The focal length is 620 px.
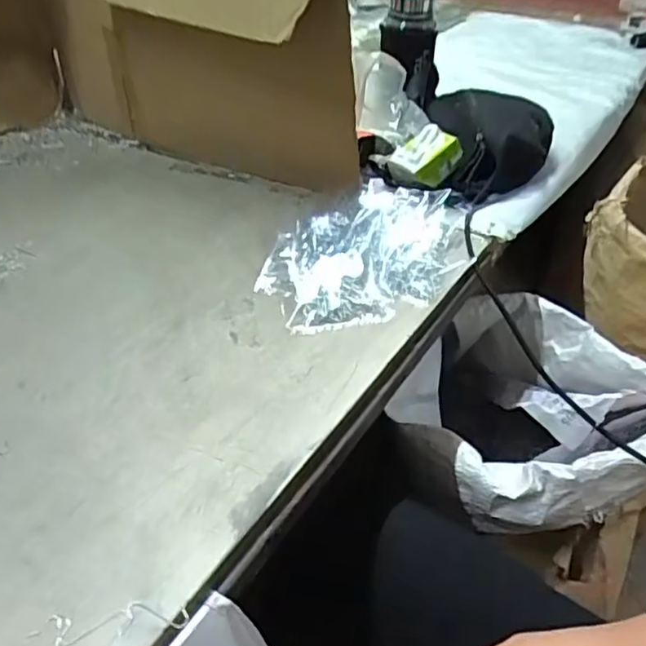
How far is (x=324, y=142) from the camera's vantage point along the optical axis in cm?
69.8

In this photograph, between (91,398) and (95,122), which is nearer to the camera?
(91,398)

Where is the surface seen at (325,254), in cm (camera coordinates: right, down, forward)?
(0.3, -6.6, 60.1)

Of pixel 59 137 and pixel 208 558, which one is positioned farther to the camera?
pixel 59 137

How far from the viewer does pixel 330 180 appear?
2.493 ft

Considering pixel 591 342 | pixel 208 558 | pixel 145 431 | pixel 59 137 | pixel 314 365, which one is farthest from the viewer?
pixel 59 137

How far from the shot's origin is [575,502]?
0.550 meters

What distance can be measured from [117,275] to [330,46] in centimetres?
29.1

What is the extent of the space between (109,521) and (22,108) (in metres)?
0.793

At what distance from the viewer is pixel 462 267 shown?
23.83 inches

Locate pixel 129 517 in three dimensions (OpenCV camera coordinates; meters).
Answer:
(-0.121, 0.122, 0.396)

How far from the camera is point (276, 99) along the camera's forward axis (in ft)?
2.216

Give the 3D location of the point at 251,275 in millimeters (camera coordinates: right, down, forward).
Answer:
(-68, -45, 599)

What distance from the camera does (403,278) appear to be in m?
0.590

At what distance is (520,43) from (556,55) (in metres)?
0.125

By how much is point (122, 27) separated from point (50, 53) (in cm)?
22.9

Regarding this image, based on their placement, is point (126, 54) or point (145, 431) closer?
point (145, 431)

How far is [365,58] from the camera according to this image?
75.1cm

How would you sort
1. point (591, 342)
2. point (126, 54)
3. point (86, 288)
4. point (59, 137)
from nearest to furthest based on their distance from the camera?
point (86, 288), point (591, 342), point (126, 54), point (59, 137)

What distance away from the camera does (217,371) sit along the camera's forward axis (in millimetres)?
502

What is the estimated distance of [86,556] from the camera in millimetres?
375

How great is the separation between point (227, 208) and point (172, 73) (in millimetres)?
177

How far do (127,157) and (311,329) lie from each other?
462mm
